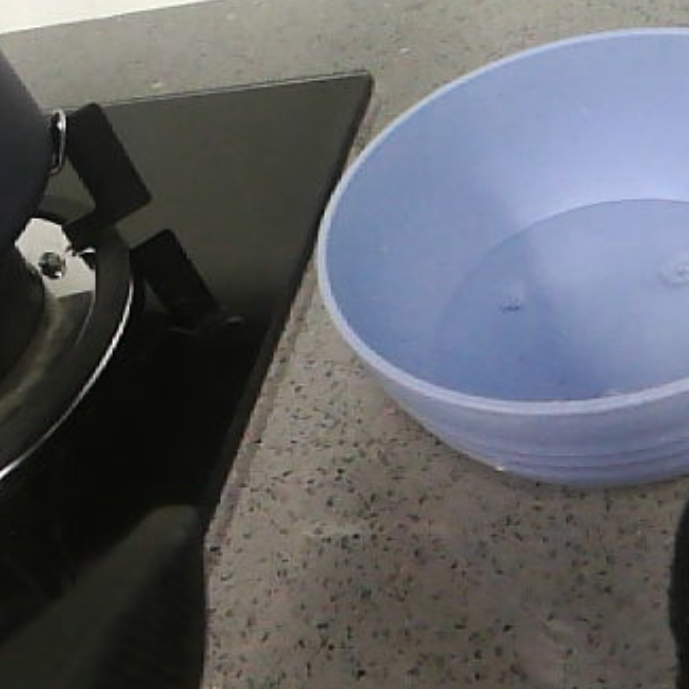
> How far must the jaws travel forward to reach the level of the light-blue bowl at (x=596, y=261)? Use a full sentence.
Along the tool axis, the light-blue bowl at (x=596, y=261) sits beyond the tool tip by 218 millimetres.
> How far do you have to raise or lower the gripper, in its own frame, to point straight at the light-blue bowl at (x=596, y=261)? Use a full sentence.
The up/down move of the end effector in its own frame that lines it up with the light-blue bowl at (x=596, y=261) is 38 millimetres down.
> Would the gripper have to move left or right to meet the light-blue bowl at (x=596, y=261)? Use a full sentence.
Aligning the TCP with the light-blue bowl at (x=596, y=261) requires a shift to the right.
